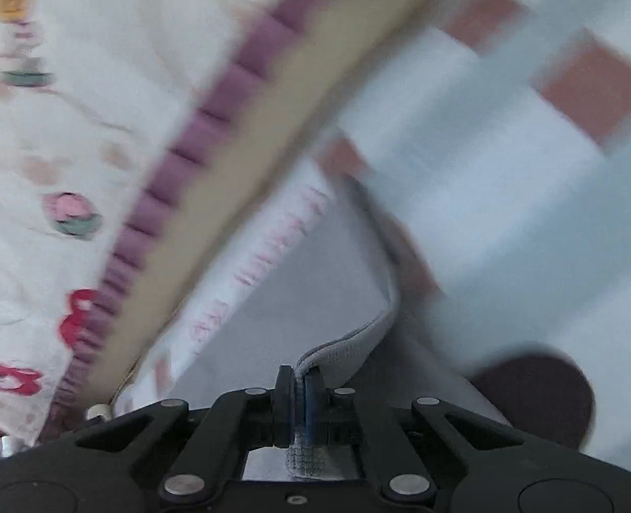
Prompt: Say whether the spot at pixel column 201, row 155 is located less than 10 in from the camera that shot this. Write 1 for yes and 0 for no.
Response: 0

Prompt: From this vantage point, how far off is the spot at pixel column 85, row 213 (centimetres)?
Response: ~41.4 cm

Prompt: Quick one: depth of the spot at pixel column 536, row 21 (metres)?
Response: ~0.217 m

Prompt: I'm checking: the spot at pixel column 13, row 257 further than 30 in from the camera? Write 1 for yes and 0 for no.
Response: 0

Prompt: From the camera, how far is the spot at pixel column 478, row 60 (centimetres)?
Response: ~25.1 cm

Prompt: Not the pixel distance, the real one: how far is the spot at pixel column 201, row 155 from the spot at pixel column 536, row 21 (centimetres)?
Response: ~35.9 cm

